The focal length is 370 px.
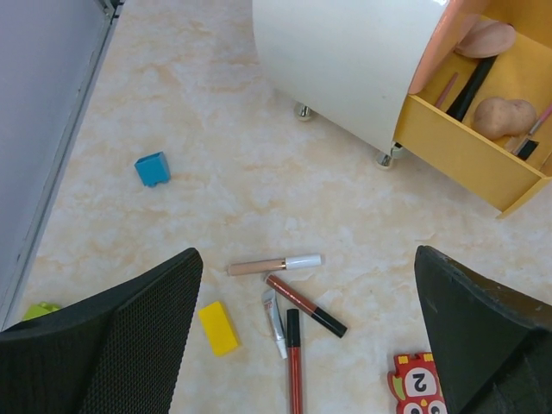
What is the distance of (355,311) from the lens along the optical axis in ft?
1.291

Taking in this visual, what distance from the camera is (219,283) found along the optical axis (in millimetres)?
424

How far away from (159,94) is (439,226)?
16.39 inches

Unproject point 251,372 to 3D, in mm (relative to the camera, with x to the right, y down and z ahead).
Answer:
(-25, 169, 383)

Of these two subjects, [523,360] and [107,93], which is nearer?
[523,360]

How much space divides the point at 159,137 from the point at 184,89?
0.274 ft

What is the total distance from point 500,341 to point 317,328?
32.8 cm

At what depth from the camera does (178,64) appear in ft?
1.836

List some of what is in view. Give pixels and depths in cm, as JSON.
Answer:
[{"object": "white cap", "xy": [304, 261], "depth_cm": 41.1}, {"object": "small silver tube", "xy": [273, 321], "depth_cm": 39.1}, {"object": "owl toy", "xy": [416, 388], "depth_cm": 34.2}, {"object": "blue block", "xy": [153, 168], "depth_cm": 46.5}, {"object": "yellow block", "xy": [220, 327], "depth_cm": 38.1}, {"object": "black cap", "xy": [329, 322], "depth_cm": 38.2}]

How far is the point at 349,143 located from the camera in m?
0.475

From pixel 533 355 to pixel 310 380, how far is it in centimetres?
34.0

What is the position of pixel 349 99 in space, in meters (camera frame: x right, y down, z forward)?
(0.067, -0.098, 0.334)

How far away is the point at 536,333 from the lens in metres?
0.066

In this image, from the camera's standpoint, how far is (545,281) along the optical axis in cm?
38.1

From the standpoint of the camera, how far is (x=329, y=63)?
317 mm

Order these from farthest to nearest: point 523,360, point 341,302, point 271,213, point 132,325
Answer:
point 271,213, point 341,302, point 132,325, point 523,360

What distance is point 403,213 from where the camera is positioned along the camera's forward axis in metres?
0.430

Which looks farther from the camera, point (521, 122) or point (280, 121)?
point (280, 121)
